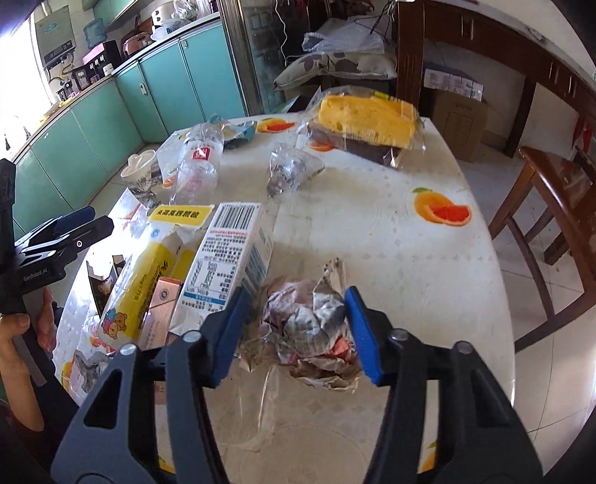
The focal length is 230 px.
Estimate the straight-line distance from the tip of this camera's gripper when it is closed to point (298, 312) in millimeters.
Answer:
20

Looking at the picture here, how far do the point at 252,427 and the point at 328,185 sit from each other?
242mm

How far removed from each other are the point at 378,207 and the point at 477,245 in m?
0.11

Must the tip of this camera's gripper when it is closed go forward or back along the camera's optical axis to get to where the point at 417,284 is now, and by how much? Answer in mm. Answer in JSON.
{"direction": "forward", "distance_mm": 38}

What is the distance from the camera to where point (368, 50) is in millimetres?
593

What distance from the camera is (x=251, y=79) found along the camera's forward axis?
25.89 inches

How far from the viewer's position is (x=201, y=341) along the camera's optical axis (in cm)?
7.2

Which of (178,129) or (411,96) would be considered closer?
(411,96)

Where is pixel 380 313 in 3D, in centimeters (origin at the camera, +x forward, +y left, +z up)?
(9.0, -3.6, -3.4)

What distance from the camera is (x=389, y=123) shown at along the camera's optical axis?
0.21 metres

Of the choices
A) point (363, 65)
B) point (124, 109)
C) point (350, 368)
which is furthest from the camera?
point (124, 109)

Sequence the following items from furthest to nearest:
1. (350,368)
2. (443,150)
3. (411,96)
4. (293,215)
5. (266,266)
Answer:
1. (411,96)
2. (443,150)
3. (293,215)
4. (266,266)
5. (350,368)

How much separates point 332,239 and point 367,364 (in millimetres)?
142

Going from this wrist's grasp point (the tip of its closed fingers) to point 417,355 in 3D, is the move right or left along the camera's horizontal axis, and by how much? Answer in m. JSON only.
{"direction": "right", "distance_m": 0.040}

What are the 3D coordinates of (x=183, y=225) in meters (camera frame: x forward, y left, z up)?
(0.175, 0.094, 0.007)

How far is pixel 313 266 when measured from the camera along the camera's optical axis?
0.633ft

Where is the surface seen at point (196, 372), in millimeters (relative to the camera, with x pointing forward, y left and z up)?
(59, 33, -45)

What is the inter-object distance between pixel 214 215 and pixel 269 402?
0.15 meters

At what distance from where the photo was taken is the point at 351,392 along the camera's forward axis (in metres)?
0.13

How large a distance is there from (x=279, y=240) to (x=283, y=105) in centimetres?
88.5

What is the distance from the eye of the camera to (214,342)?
0.244 feet

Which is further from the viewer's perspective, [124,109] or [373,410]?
[124,109]

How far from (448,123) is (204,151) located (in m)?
1.10

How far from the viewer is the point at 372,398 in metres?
0.12

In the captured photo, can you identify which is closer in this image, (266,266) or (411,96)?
(266,266)

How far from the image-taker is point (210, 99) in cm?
102.5

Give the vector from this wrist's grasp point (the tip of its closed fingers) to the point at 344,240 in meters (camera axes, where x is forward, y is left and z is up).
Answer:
(0.076, -0.042, 0.030)
